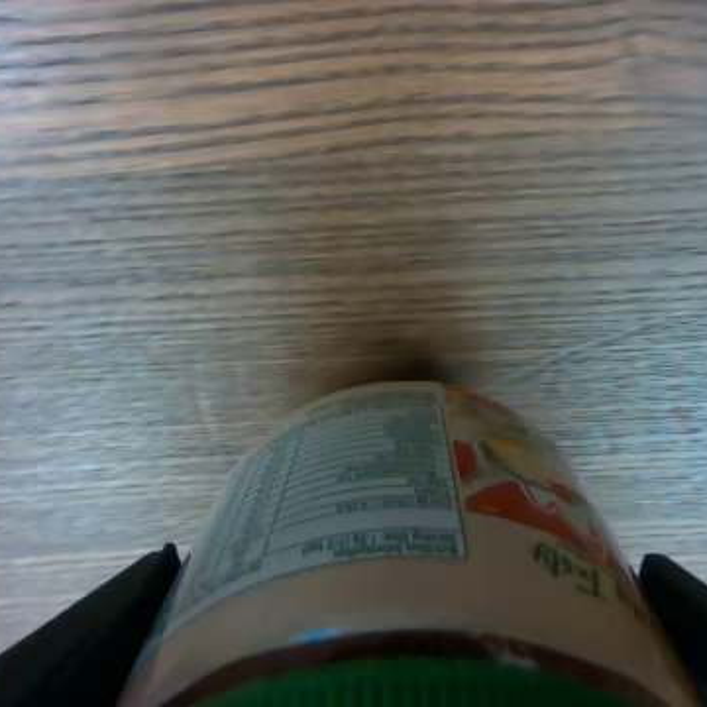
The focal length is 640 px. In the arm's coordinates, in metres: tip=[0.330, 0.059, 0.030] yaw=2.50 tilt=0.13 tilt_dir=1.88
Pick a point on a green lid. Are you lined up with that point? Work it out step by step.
Green lid: pixel (378, 680)
Spot straight below the gripper: (386, 422)
Offset right in the picture ≈ -0.005 m
Offset up in the picture ≈ 0.025 m (as if seen from straight overhead; perspective puts the point's pixel below the landing spot)
Picture right, in the arm's axes = (cos(yaw), sin(yaw)) = (cos(2.50), sin(2.50)) = (-0.801, 0.598)
Picture up, in the arm's axes = (-sin(yaw), cos(yaw)) = (-0.598, -0.801)
Move = offset right * picture right + offset up * picture up = -0.005 * (-0.801, 0.598) + 0.025 * (-0.598, -0.801) = (-0.011, -0.023) m
New position = tip + move = (0.330, 0.059) + (-0.011, -0.023) = (0.319, 0.036) m
Distance to move = sqrt((-0.011)^2 + (-0.023)^2) = 0.025 m
Lined up (within 0.02 m)? 0.025 >= 0.02, so no
